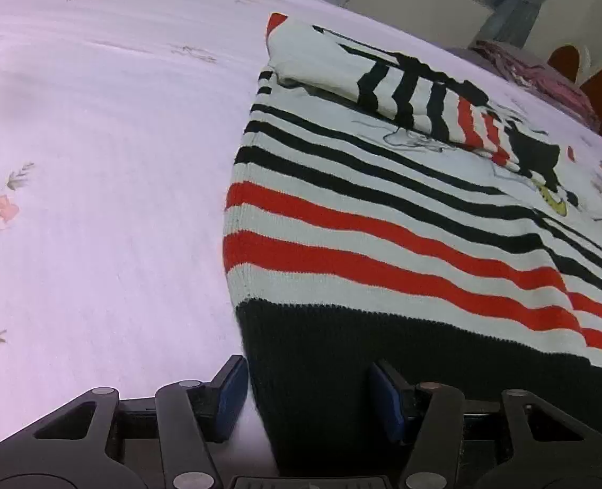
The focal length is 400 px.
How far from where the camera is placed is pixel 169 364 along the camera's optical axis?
14.1 cm

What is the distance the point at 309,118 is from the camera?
0.975 feet

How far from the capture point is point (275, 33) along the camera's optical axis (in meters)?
0.411

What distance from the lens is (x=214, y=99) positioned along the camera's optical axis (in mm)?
281

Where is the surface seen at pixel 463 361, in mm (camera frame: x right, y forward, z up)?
(83, 185, -59)

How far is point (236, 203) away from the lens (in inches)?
8.16

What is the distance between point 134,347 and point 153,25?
36.6cm

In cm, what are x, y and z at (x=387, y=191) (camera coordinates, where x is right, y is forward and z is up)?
(5.8, 26.4, 3.6)

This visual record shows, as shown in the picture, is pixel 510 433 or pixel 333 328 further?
pixel 333 328

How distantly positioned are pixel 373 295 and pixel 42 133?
22.2 cm

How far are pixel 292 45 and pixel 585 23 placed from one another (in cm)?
230.9

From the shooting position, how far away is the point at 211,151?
0.235m

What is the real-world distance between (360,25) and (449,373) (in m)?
0.612

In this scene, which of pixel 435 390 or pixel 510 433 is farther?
pixel 435 390

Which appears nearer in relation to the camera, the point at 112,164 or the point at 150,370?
the point at 150,370

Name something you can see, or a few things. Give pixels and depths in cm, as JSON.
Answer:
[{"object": "knitted sweater", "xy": [416, 245], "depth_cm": 23.4}, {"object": "striped sleeve", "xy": [416, 91], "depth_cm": 40.2}, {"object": "pink floral bed", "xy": [72, 144], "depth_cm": 20.6}]

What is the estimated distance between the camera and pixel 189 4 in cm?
43.8

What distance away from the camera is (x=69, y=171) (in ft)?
0.629
